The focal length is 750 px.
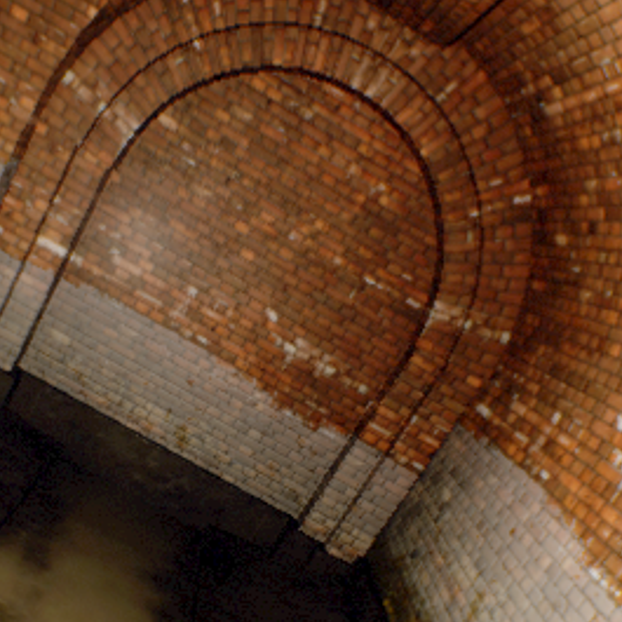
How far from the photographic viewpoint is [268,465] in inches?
292

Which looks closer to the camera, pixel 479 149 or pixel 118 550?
pixel 118 550

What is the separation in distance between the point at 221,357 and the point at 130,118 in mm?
2259

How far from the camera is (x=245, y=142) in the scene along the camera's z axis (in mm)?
7090

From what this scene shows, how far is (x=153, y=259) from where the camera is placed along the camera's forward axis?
713 cm

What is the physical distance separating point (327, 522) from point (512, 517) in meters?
2.43

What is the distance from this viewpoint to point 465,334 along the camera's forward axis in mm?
6968

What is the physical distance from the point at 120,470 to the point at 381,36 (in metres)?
4.45

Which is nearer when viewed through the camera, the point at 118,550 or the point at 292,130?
the point at 118,550

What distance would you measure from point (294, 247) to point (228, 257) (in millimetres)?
612

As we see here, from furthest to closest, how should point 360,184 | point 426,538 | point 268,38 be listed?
point 360,184 > point 268,38 > point 426,538

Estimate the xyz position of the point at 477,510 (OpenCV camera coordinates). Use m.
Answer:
(1.24, 1.55, 5.76)

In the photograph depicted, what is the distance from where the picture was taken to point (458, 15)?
581 cm

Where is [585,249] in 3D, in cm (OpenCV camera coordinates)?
(188, -36, 582)

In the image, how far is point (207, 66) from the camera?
669cm

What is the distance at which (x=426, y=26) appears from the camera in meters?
6.38

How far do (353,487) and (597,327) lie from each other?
2.79 metres

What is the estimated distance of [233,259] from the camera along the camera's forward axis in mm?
7187

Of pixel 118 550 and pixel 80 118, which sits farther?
pixel 80 118

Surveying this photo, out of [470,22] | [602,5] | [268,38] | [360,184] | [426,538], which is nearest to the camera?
[602,5]

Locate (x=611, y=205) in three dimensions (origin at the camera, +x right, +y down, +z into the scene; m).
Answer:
(1.89, -0.61, 5.41)

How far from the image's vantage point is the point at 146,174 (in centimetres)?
704

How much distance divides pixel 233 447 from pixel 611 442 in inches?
147
